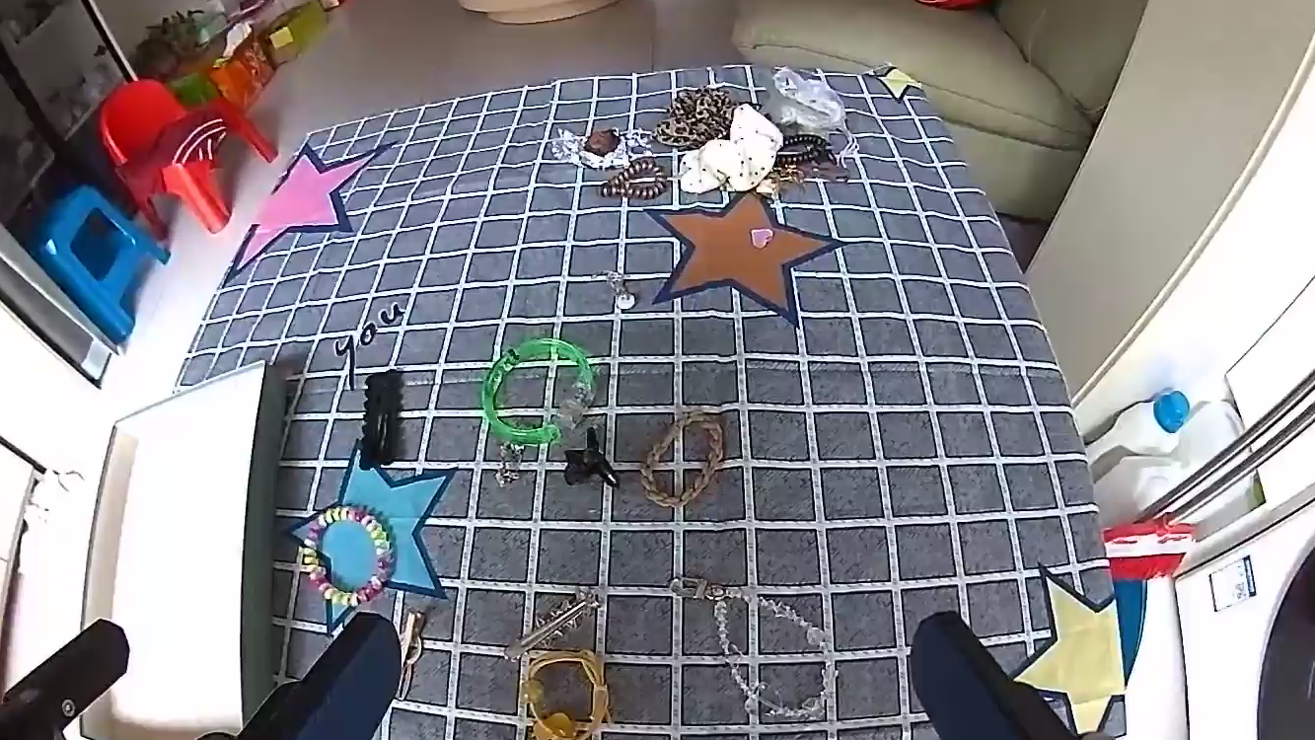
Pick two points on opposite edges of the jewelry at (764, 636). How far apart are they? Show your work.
Real size ≈ 4.8 cm
Edges: (727, 660), (799, 615)
Apparent size = √((799 - 727)² + (660 - 615)²) = 85 px
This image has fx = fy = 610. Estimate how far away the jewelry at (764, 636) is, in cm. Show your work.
Distance = focal length × real size / apparent size = 610 × 4.8 / 85 = 34.4 cm
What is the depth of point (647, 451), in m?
0.381
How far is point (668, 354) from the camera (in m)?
0.412
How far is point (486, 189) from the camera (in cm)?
51.4
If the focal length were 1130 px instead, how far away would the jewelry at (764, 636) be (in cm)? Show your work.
Distance = focal length × real size / apparent size = 1130 × 4.8 / 85 = 63.8 cm
